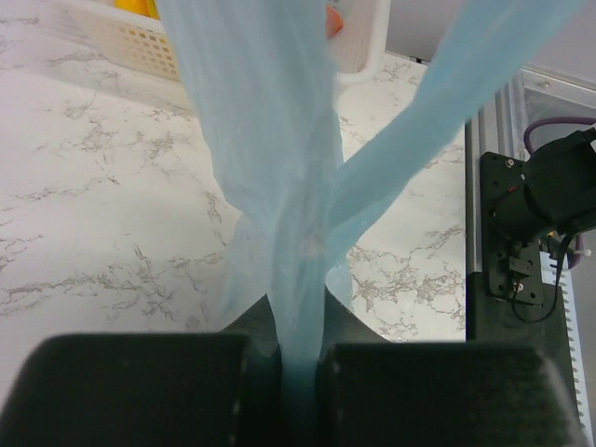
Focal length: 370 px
### Camera distance of pixel x=549, y=147?
Approx. 34.6 centimetres.

### depth check: pixel x=342, y=324 beyond pixel x=440, y=230? True or false?
False.

### Going by depth from the camera, is pixel x=420, y=51 the nearer one relative to pixel x=548, y=333? True or false?
False.

### What distance separates pixel x=343, y=296 from the camera?
Approx. 37.9 centimetres.

### Tell me the distance from the viewpoint to pixel x=434, y=276.
Approx. 41.2 centimetres.

